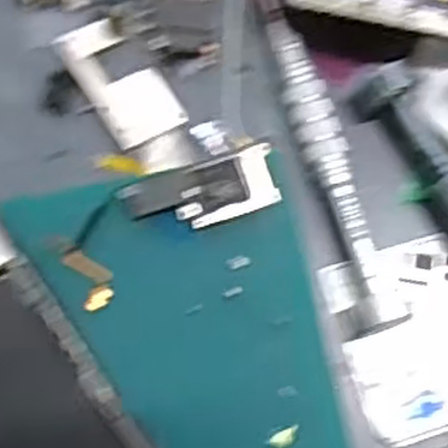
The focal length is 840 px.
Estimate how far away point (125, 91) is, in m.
0.248
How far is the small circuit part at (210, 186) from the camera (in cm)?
23.5
